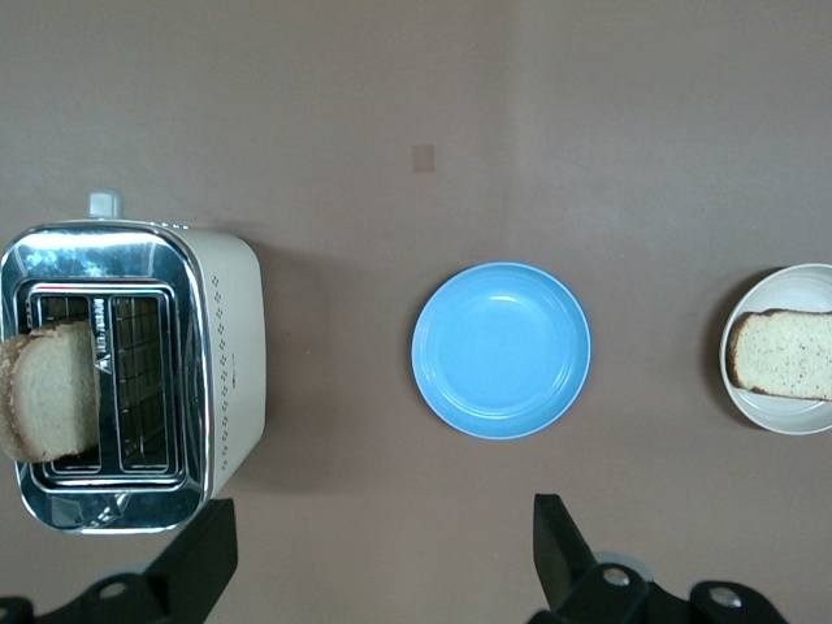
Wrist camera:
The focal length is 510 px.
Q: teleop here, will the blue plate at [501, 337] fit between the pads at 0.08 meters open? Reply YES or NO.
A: NO
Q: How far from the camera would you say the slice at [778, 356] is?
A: roughly 0.572 meters
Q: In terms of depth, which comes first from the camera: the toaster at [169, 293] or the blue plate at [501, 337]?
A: the toaster
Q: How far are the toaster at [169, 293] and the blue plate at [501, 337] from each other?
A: roughly 0.341 meters
